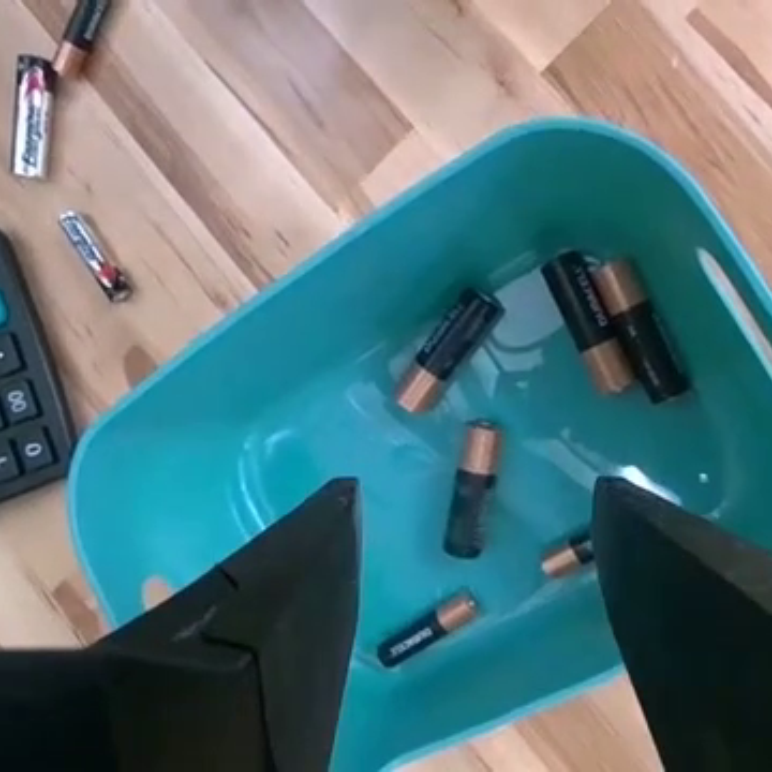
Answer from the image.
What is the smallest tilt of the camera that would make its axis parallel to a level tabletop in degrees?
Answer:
approx. 71°
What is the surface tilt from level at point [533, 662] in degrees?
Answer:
approx. 80°
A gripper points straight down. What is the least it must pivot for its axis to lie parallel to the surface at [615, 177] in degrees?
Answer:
approx. 14°
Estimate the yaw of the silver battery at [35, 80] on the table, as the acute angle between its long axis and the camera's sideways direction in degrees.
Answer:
approx. 81°
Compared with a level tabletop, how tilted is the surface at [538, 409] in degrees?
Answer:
approx. 2°
